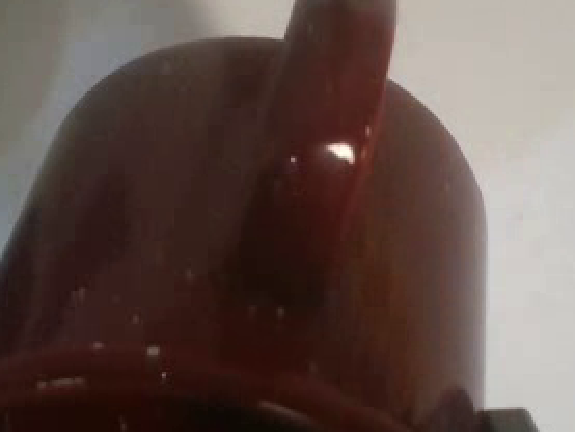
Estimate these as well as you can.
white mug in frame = No.
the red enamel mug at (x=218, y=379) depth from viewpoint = 5.3 inches.
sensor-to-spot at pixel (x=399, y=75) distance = 13.7 inches.
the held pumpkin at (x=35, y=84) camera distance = Not found.
